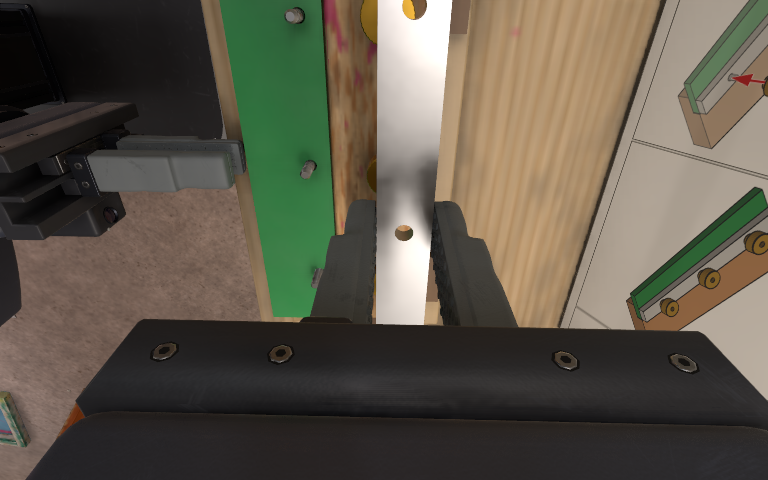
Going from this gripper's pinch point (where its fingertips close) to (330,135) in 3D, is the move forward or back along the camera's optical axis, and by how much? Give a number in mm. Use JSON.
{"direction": "forward", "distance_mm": 70}

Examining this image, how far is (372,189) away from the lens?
22.8 cm

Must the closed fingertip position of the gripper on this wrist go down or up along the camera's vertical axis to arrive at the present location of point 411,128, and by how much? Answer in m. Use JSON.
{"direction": "up", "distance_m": 0.031}

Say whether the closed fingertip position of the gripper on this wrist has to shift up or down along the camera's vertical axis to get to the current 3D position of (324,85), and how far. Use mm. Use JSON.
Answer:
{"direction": "up", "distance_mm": 76}

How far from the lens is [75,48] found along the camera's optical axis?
785 mm

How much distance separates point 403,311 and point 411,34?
0.364 feet

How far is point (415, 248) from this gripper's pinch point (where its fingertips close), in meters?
0.012

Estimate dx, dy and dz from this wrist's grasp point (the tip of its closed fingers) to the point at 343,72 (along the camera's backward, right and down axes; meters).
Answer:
(-0.047, -0.030, -0.081)

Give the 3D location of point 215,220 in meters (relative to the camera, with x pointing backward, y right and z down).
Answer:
(-1.265, -0.536, -0.062)

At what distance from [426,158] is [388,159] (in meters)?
0.014

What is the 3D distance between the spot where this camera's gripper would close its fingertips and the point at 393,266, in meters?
0.019

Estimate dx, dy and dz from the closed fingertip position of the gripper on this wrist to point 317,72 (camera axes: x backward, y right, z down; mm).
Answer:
(-47, -43, -81)

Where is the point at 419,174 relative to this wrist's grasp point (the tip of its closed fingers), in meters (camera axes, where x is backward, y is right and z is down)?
(0.018, 0.005, -0.017)

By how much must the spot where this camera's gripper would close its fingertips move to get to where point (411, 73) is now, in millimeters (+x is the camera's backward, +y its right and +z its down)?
(36, 1, -46)

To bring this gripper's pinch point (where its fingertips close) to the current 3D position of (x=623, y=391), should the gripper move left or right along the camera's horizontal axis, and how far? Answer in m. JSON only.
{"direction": "right", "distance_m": 0.031}

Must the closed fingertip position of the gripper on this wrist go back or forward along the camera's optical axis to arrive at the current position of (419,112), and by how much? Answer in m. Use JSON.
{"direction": "back", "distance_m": 0.029}

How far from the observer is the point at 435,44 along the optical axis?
0.405ft

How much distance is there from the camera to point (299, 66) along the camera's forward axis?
20.9 cm

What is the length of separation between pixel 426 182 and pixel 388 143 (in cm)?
2.0

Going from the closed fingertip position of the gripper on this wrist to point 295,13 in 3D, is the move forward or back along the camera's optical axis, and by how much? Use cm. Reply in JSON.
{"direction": "forward", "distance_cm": 2.0}
